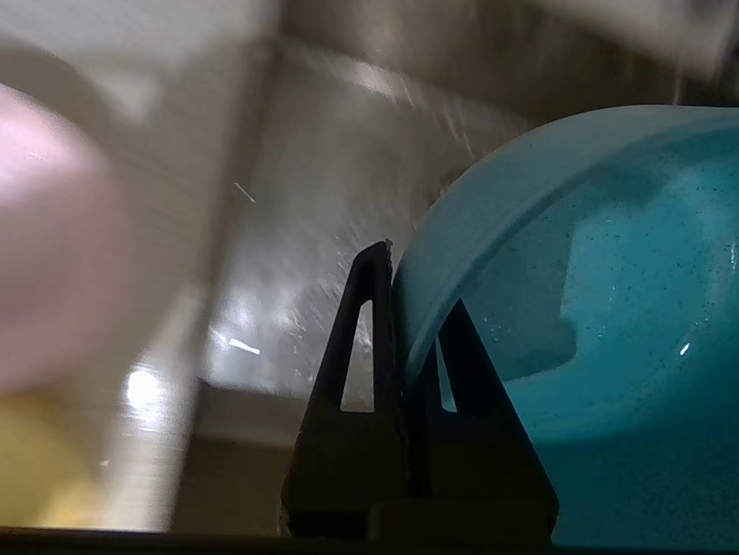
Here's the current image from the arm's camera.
> Determine whether point x=634, y=460 or point x=255, y=65 is closer to the camera.
Point x=634, y=460.
> At what distance from the camera does point x=156, y=315 appear?
0.248 m.
> Quick one: depth of point x=693, y=435?
0.161 m.
> Determine the distance from point x=725, y=95 to point x=160, y=75.
0.444 m.
